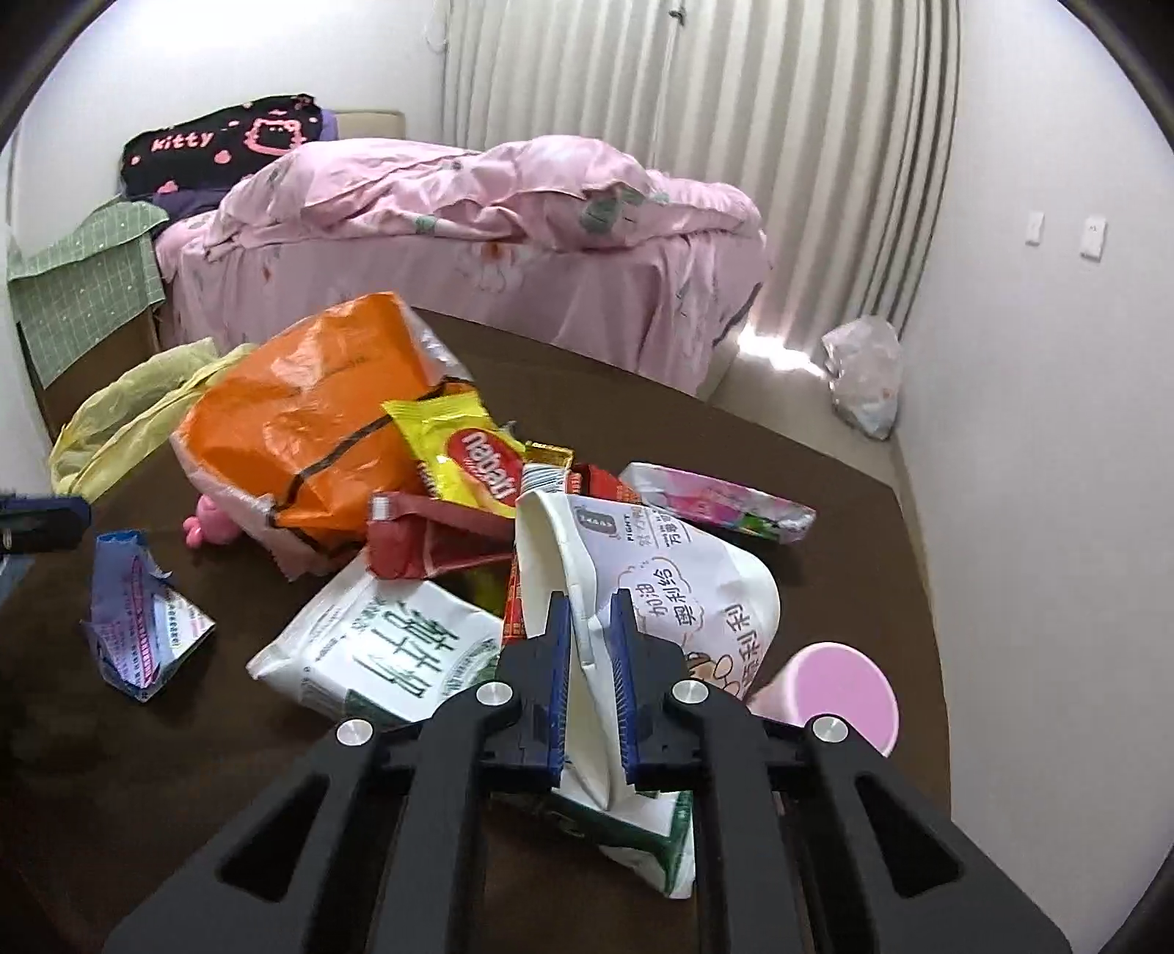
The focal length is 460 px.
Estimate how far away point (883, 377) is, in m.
1.392
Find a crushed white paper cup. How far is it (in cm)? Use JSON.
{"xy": [661, 588], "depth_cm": 13.2}
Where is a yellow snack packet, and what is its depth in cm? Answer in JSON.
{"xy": [463, 448], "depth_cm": 20.2}
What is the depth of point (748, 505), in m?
0.245
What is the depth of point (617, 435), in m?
0.318
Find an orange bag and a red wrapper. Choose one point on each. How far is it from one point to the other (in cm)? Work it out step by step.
Orange bag: pixel (309, 434), depth: about 16.5 cm
Red wrapper: pixel (426, 544), depth: about 16.2 cm
Difference across the image: about 7.3 cm
Depth difference = 16.5 - 16.2 = 0.3 cm
Distance = sqrt(difference across the image^2 + depth difference^2) = sqrt(7.3^2 + 0.3^2) = 7.3 cm
